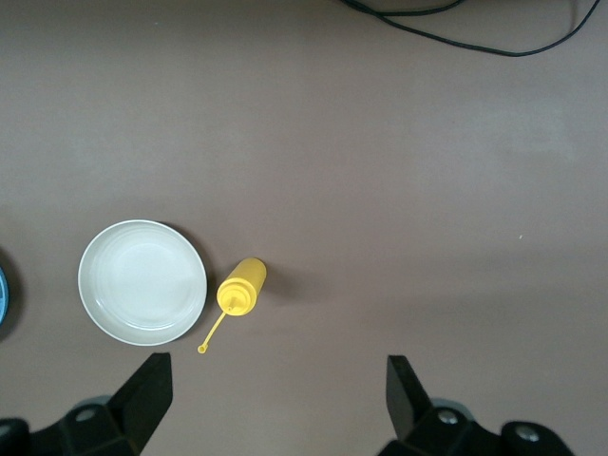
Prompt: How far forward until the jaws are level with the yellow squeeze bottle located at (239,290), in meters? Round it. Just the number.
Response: 0.27

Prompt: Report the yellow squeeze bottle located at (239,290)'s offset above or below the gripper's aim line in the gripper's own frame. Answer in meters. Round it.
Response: 0.04 down

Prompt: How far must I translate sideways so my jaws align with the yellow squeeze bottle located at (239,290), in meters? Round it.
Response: 0.07 to the left

